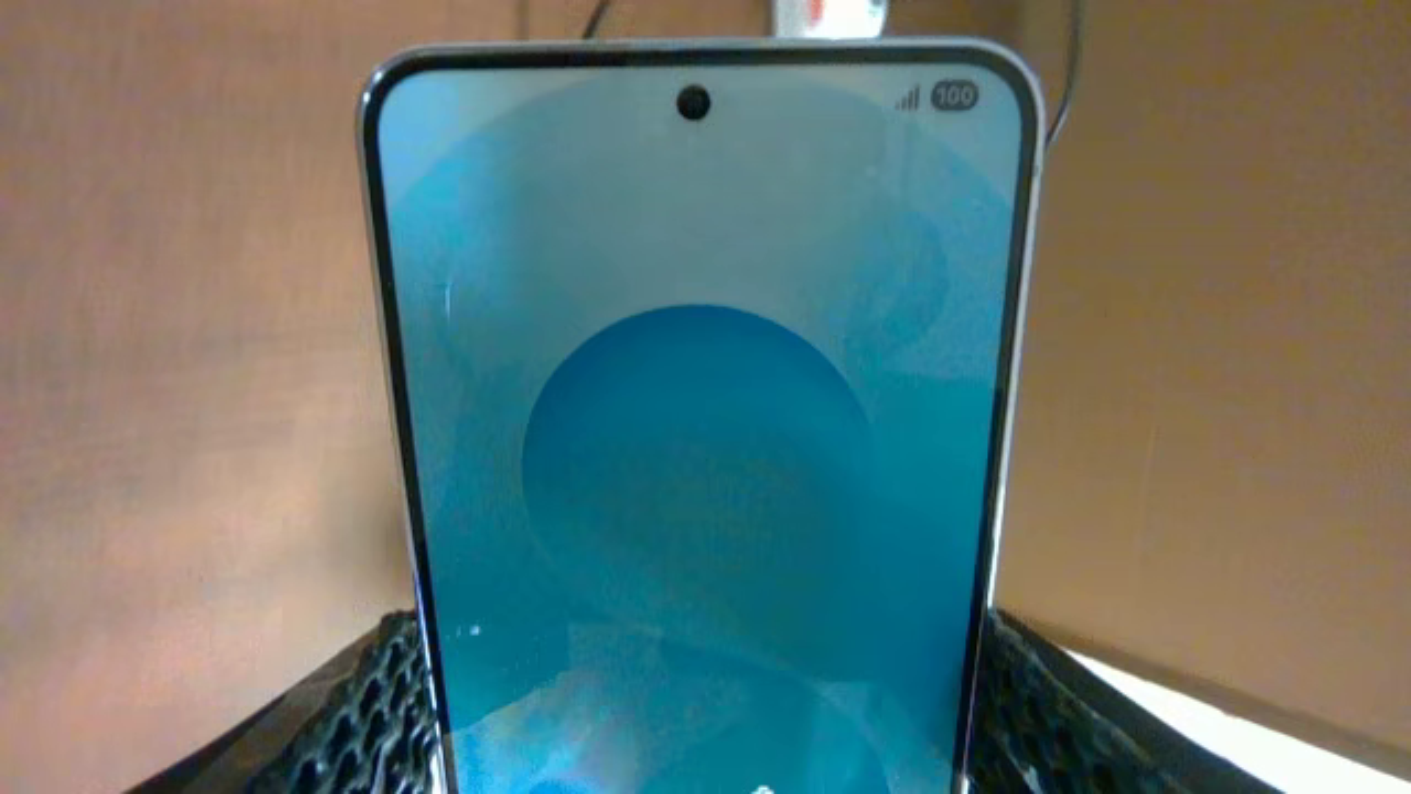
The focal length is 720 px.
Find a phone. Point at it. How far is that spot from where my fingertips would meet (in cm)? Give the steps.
Where the fingertips would meet: pixel (699, 651), depth ≈ 9.5 cm
Phone: pixel (702, 228), depth ≈ 7.7 cm
Forward = object depth - fingertip depth = 7.7 - 9.5 = -1.8 cm
Right of the fingertips ≈ 0.0 cm
Down from the fingertips ≈ -5.2 cm
Straight-line distance = sqrt(forward^2 + right^2 + down^2) = sqrt((-1.8)^2 + 0.0^2 + (-5.2)^2) = 5.5 cm
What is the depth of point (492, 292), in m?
0.079
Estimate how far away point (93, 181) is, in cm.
23.5
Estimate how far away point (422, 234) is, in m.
0.078
